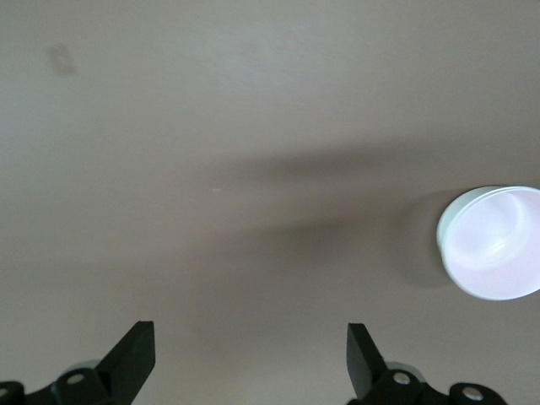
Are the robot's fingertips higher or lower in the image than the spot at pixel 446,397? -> higher
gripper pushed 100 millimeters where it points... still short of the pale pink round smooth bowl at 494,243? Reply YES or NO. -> YES
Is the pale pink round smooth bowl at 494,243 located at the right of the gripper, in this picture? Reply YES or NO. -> YES
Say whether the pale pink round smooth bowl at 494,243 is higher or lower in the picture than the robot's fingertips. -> higher
